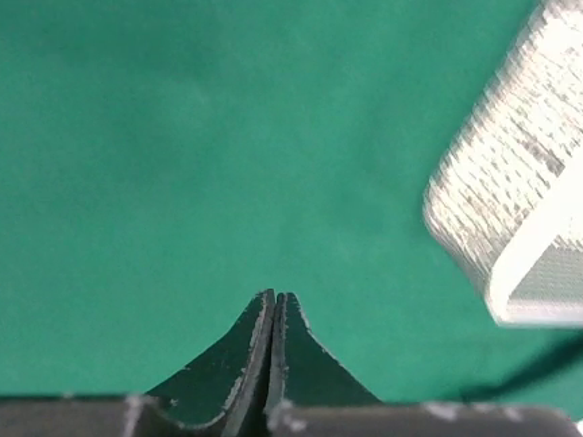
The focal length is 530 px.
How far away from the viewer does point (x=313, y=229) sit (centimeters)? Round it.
26 centimeters
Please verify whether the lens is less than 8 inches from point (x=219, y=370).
yep
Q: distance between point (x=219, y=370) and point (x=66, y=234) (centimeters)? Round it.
15 centimeters
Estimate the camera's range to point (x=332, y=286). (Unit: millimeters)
297 millimeters
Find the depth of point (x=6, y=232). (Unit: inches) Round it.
8 inches
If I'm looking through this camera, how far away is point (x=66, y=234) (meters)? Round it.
0.21 meters
